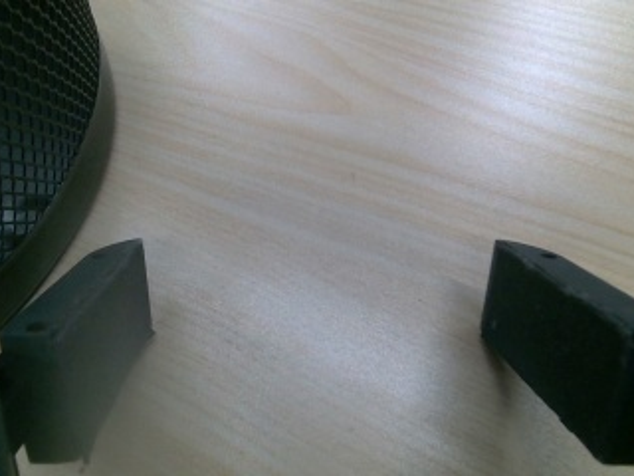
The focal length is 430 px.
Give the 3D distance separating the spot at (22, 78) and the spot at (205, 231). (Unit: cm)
~5.7 centimetres
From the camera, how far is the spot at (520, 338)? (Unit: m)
~0.086 metres
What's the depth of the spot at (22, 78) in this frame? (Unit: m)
~0.090 metres
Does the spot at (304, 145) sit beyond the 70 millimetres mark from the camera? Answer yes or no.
Yes
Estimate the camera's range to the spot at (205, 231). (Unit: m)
~0.122 metres
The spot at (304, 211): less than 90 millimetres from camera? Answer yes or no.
No
